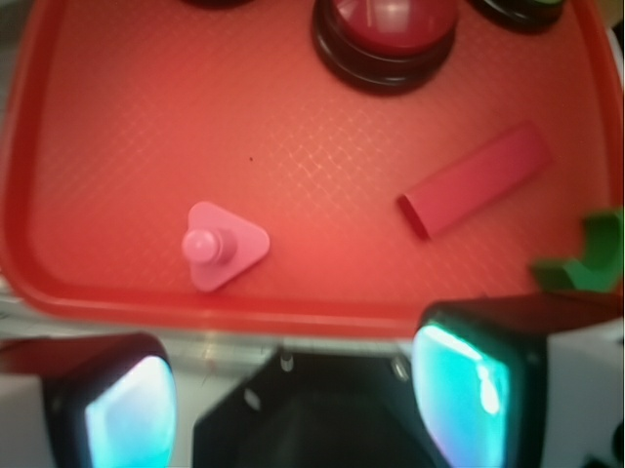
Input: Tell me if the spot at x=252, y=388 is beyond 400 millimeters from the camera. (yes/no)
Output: no
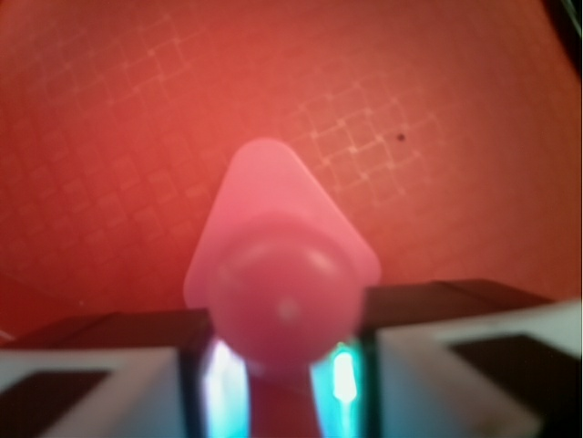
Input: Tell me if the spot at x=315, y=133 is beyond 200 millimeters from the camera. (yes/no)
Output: no
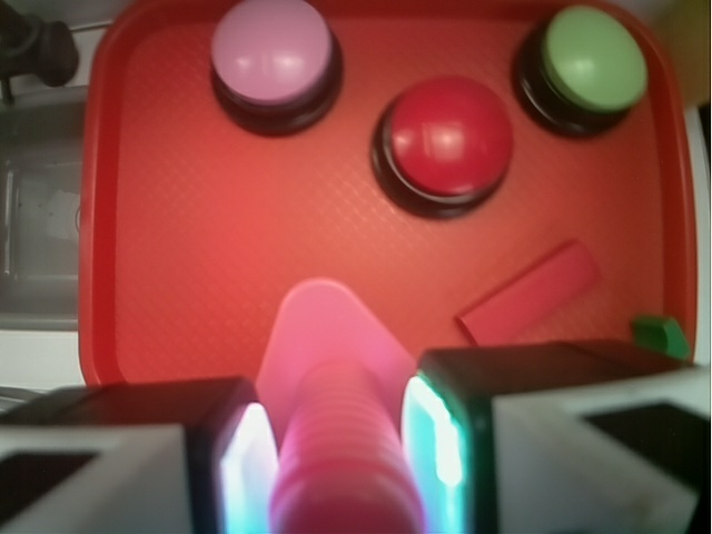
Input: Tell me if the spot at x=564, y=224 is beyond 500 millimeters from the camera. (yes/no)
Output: no
